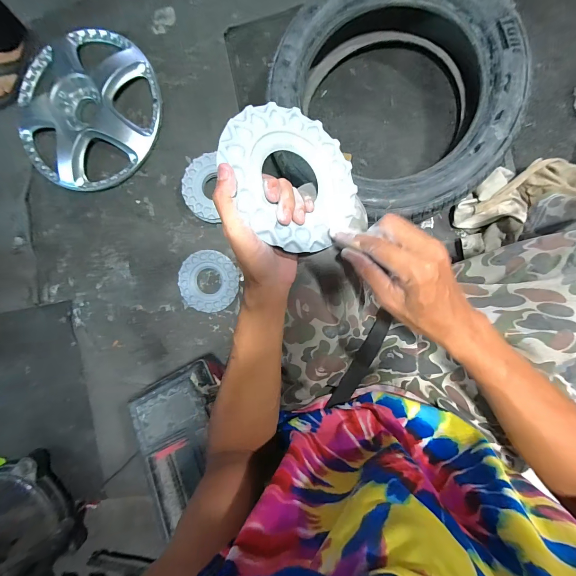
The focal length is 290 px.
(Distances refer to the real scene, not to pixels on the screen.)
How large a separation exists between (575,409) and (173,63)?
108.3 centimetres

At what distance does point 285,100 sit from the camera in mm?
619

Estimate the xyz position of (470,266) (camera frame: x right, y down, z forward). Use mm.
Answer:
(257, -31, 415)

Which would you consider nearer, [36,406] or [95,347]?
[95,347]

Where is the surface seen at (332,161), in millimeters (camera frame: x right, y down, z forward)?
(53, -151, 350)

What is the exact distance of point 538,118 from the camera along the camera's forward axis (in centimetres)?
69.4

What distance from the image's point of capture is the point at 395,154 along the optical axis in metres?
0.735

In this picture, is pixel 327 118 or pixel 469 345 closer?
pixel 469 345

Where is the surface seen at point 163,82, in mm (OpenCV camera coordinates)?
(-344, -566, 814)

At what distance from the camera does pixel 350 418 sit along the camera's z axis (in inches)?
14.55

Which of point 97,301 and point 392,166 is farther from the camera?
point 97,301

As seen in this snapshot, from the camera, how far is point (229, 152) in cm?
29.0

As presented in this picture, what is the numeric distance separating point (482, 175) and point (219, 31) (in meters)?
0.759

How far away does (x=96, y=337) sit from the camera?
860 mm

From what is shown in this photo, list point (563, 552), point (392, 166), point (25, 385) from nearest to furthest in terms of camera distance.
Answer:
point (563, 552) → point (392, 166) → point (25, 385)

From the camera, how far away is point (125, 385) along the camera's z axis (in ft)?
2.869

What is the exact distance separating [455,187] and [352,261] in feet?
1.315

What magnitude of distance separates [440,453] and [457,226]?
21.52 inches

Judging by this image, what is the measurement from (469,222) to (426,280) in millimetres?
536

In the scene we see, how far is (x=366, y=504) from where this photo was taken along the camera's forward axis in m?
0.211

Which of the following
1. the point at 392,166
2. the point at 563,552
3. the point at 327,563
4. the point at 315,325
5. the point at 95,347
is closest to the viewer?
the point at 327,563

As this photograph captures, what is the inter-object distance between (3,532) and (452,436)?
1.085m

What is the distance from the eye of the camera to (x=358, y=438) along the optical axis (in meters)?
0.353
